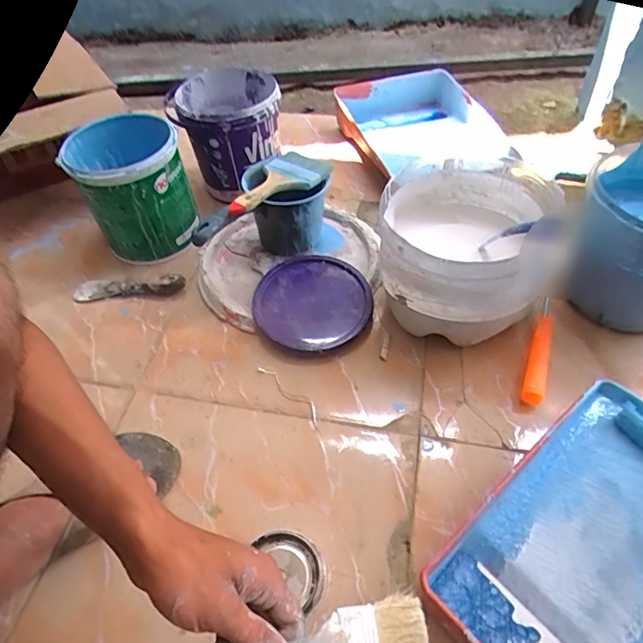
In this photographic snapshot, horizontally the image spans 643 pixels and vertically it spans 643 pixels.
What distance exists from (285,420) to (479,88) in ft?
4.021

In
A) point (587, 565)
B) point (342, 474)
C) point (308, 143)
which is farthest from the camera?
point (308, 143)

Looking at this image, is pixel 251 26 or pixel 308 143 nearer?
pixel 308 143

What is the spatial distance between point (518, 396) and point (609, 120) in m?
0.672

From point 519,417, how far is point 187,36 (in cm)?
164.2

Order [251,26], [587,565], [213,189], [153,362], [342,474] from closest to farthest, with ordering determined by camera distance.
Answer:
[587,565]
[342,474]
[153,362]
[213,189]
[251,26]

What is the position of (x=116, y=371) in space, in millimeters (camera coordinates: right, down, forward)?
(-309, 75, 710)

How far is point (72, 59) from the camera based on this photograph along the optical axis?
1.005 m

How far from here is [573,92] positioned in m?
1.292

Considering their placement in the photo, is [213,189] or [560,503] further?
[213,189]

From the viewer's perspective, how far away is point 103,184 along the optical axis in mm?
715

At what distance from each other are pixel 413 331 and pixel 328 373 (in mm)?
138

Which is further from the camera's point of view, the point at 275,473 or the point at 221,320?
the point at 221,320

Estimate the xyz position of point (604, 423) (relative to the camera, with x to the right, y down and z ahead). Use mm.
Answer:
(339, 122, 565)

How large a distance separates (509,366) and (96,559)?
0.577 m

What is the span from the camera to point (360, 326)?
70.4 centimetres

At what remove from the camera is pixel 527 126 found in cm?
115.0

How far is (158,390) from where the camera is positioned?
677 mm

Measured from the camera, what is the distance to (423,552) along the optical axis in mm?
527

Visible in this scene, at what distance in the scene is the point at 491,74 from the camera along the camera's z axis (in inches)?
52.24

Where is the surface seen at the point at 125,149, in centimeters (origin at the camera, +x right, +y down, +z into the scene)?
(-35.0, -30.7, 83.7)

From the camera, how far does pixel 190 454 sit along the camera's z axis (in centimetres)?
62.4

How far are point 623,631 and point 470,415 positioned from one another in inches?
10.37
